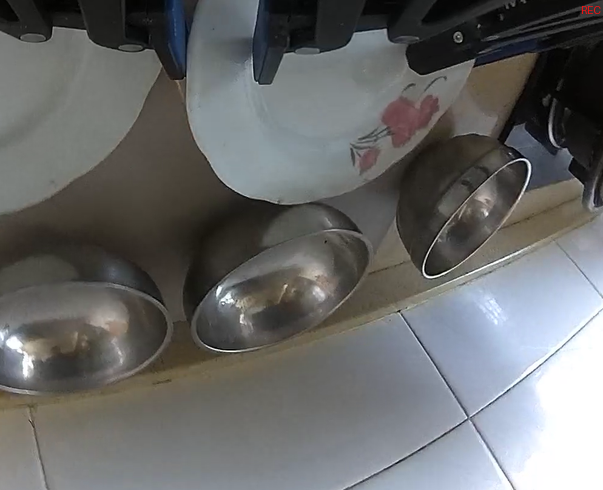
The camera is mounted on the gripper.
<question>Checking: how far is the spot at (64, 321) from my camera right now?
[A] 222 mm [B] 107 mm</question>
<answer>A</answer>
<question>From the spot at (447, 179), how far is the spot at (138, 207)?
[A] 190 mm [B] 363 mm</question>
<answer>A</answer>
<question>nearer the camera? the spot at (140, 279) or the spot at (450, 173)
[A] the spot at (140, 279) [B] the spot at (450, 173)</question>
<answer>A</answer>
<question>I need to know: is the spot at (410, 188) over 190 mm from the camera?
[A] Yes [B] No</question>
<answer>A</answer>
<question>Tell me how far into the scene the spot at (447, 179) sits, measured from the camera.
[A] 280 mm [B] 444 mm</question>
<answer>A</answer>
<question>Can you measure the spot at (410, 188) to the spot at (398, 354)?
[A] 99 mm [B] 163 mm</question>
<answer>B</answer>
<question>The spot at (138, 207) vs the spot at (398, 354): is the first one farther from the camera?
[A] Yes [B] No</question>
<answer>B</answer>
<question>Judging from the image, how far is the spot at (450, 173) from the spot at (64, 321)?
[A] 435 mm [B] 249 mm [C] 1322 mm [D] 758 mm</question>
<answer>B</answer>
